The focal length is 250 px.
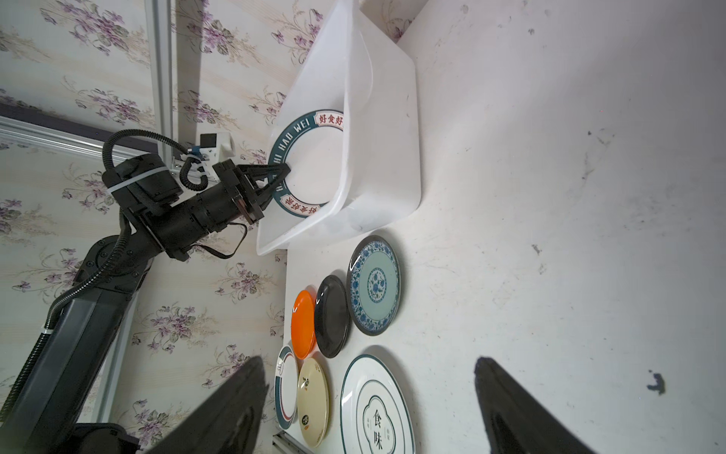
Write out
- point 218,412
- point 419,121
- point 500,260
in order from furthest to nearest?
point 419,121, point 500,260, point 218,412

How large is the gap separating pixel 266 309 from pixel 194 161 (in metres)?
0.560

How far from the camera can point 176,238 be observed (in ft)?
1.232

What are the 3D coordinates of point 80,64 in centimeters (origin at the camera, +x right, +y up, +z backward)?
(-64.6, 34.0, -57.7)

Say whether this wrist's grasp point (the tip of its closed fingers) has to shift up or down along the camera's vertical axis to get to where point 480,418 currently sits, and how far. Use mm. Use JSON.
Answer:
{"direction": "down", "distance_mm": 135}

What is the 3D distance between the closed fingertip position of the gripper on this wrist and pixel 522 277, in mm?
217

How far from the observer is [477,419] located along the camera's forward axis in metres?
0.265

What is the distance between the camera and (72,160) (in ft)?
2.238

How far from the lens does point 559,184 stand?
235 mm

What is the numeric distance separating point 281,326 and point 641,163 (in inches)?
35.39

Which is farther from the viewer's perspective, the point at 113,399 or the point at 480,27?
the point at 113,399

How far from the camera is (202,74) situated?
0.610m

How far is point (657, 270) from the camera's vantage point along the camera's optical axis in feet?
0.583

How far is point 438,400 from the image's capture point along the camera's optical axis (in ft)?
1.005

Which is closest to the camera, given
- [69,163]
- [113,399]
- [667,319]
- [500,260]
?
[667,319]

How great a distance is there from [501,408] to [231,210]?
1.376 feet

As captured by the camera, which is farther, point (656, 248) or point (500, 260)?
point (500, 260)

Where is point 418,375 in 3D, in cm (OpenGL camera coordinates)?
(7.0, -18.6, -33.8)

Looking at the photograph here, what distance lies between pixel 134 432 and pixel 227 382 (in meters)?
0.833

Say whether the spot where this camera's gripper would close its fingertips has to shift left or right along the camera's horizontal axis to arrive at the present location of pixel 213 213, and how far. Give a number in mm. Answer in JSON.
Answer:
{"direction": "left", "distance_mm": 234}

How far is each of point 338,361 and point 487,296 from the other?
1.139ft

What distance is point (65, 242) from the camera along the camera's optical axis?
24.94 inches

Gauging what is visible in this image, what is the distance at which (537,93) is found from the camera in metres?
0.263

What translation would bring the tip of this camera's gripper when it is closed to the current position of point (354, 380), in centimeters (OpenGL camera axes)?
(-1.8, -19.9, -34.4)

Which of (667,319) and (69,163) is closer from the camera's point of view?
(667,319)

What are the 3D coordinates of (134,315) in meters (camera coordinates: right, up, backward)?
(-0.600, -0.219, -0.662)

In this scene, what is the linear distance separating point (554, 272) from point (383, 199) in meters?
0.195
